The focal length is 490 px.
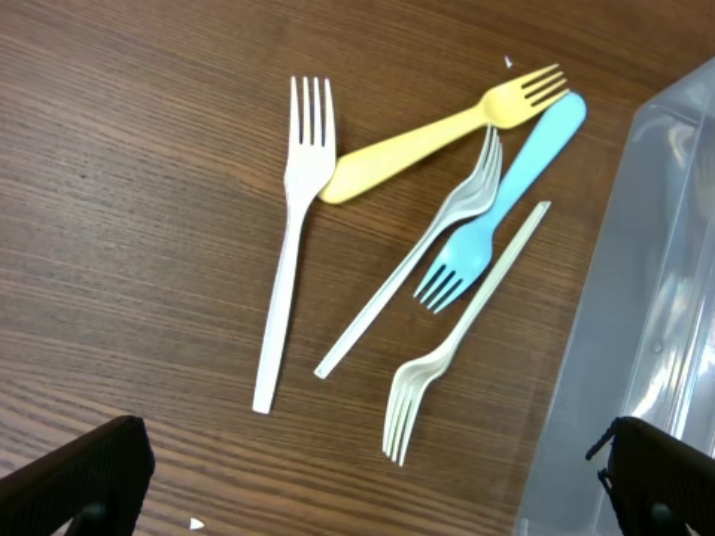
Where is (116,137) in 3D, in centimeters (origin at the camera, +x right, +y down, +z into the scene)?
(-12.1, -6.6, 24.8)

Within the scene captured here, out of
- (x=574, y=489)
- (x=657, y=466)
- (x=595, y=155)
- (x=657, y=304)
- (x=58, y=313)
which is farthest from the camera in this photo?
(x=595, y=155)

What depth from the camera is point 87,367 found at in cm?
23.6

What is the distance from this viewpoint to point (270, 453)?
0.800ft

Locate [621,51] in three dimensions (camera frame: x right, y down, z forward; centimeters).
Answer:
(16.8, -13.8, 29.8)

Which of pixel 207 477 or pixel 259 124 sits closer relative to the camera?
pixel 207 477

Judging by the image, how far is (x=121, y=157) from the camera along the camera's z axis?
0.813 ft

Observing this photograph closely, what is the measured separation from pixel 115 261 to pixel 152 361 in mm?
52

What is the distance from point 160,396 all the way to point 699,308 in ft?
0.79

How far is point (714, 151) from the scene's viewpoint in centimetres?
20.4

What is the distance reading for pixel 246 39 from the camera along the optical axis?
0.26 m

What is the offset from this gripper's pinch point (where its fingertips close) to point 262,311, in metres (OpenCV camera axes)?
(-0.052, -0.012, 0.155)

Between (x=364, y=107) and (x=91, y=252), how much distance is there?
0.16 metres

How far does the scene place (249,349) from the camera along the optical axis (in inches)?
9.73

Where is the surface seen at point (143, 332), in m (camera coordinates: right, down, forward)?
(-0.104, 0.032, 0.241)

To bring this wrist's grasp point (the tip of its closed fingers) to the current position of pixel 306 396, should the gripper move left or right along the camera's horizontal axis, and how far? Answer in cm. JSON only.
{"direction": "left", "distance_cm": 3.0}

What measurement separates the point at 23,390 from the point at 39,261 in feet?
0.20

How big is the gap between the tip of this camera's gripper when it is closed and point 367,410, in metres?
0.16

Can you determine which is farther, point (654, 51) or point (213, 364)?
point (654, 51)

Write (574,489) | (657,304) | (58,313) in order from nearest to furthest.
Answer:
(657,304) → (58,313) → (574,489)

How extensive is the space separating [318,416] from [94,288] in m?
0.13

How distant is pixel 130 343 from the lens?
0.24 meters

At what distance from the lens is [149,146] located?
250 mm

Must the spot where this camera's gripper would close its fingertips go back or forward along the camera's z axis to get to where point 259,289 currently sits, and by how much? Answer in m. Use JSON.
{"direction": "forward", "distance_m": 0.156}

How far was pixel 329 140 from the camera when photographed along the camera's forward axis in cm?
25.4

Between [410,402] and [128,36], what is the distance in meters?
0.24

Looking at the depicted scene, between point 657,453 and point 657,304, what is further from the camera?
point 657,304
